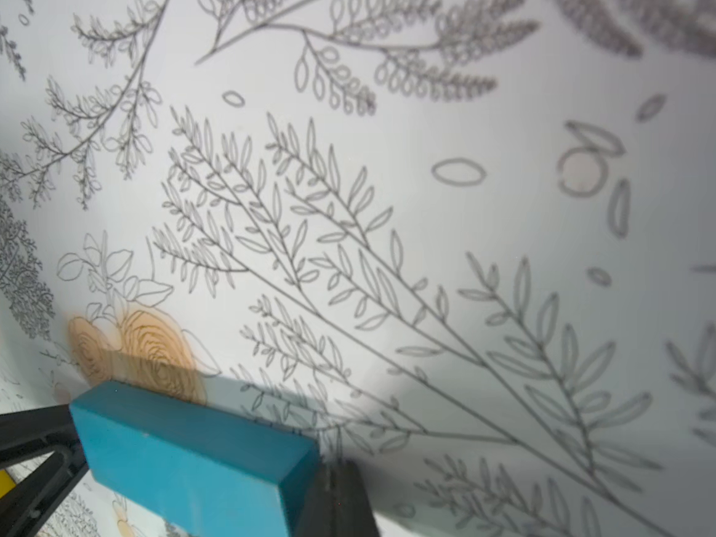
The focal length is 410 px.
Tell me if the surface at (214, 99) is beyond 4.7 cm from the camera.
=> yep
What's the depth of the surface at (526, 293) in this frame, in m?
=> 0.066 m
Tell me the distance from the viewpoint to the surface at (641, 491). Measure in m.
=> 0.067 m
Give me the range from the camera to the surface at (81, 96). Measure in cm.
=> 10.4 cm
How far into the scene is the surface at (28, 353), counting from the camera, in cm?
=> 17.5 cm
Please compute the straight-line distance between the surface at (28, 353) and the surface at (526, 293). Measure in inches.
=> 8.1 in
